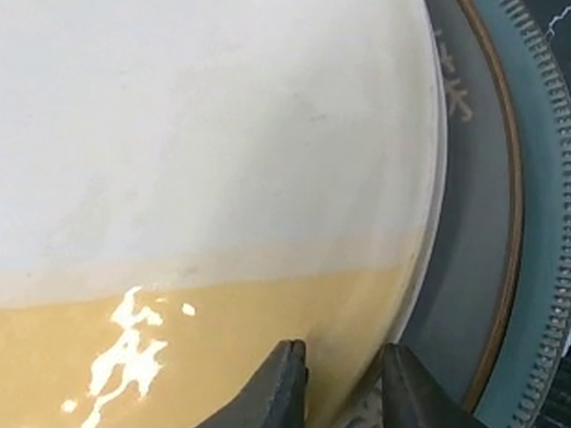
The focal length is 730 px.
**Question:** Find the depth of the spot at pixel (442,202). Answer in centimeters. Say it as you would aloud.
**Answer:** fifteen centimetres

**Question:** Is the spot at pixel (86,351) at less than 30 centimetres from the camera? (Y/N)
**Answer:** Y

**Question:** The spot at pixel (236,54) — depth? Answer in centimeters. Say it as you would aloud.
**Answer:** sixteen centimetres

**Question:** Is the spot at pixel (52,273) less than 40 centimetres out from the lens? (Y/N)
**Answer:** Y

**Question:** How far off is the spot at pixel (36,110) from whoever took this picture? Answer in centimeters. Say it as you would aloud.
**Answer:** seventeen centimetres

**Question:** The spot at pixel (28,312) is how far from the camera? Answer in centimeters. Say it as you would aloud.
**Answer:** sixteen centimetres

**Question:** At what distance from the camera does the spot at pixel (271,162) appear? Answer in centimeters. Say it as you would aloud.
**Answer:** fifteen centimetres

